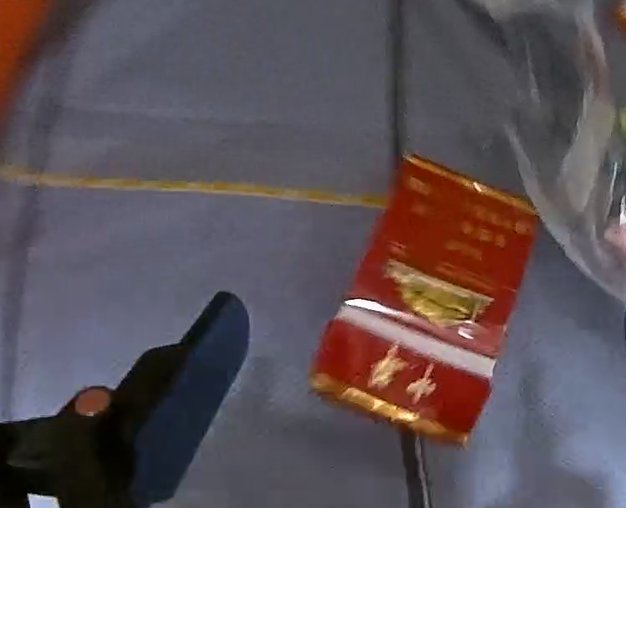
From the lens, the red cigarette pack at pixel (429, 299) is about 0.17 m away.
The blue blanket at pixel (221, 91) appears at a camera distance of 0.22 m.
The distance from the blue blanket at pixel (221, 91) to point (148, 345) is 0.11 m.
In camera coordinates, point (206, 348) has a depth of 0.10 m.
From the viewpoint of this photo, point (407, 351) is 0.17 m away.
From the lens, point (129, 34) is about 0.23 m away.
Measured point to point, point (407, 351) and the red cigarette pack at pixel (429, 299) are 0.02 m apart.
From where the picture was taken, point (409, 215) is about 0.18 m away.
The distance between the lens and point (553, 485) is 0.17 m.
